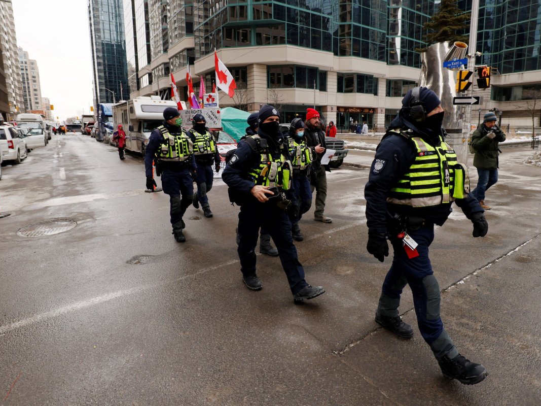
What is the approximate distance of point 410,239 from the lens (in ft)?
8.72

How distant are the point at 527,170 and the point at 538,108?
52.6m

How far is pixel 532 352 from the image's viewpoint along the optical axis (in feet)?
9.95

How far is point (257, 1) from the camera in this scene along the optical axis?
37630 mm

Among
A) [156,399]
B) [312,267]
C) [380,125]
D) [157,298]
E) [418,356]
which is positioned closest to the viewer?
[156,399]

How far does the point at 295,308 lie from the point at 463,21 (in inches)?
2086

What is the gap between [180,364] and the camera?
2833 millimetres

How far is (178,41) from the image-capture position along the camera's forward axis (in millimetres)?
50706

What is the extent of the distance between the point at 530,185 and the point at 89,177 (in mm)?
13951

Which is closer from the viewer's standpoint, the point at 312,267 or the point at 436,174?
the point at 436,174

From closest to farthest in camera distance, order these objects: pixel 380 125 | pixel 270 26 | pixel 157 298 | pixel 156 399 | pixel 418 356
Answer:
pixel 156 399 < pixel 418 356 < pixel 157 298 < pixel 270 26 < pixel 380 125

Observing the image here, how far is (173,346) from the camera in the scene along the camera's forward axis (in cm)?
306

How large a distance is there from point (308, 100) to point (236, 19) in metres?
11.2

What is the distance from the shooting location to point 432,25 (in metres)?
42.2

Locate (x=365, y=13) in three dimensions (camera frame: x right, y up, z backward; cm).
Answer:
(1120, 2244, -4457)

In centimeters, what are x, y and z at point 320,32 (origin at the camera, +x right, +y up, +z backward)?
(539, 1859, -4083)

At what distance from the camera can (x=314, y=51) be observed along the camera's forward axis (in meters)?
40.5

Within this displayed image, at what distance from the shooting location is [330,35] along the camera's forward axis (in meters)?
41.9

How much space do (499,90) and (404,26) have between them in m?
21.5

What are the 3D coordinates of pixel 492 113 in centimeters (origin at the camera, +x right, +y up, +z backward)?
(438, 176, -752)

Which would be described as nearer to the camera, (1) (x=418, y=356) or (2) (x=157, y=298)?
(1) (x=418, y=356)

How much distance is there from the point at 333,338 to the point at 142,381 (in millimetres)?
1561

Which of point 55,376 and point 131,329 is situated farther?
point 131,329
